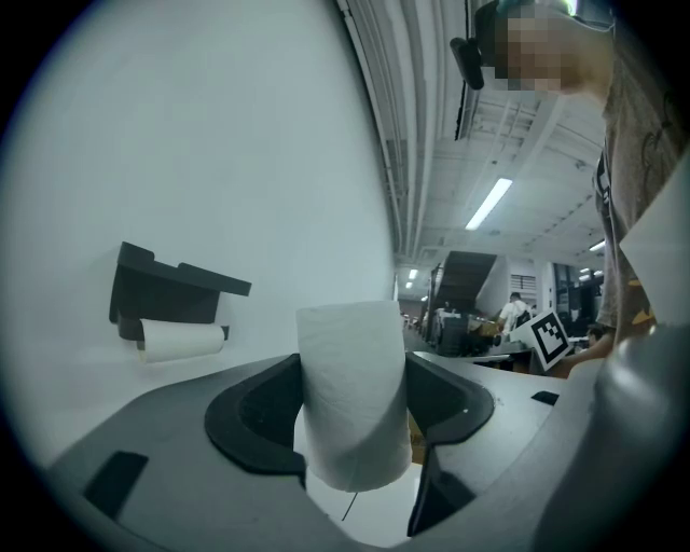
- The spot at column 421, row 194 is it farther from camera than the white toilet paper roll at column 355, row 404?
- yes
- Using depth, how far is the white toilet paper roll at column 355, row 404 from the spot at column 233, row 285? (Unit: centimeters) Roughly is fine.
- 21 cm
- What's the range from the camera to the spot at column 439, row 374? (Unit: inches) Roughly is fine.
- 2 in
